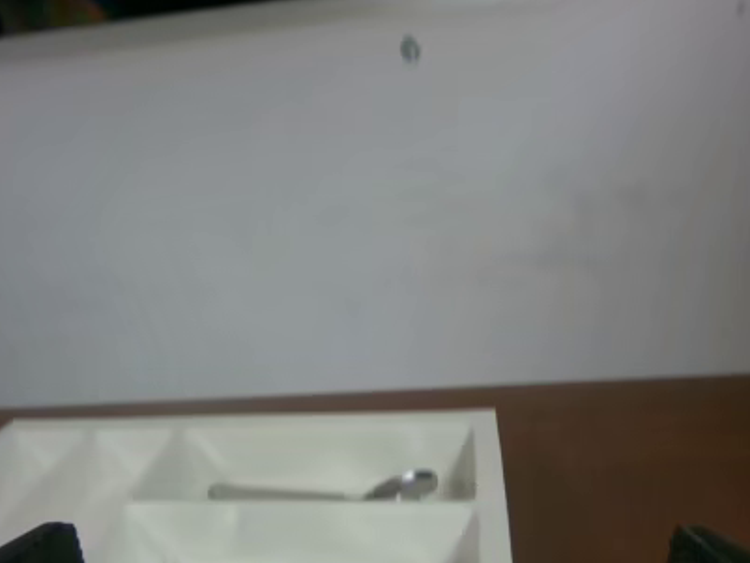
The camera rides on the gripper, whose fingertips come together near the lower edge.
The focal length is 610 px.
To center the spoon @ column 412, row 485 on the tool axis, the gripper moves 31 mm to the right and 216 mm down.
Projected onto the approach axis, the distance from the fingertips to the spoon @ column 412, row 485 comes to 286 mm.
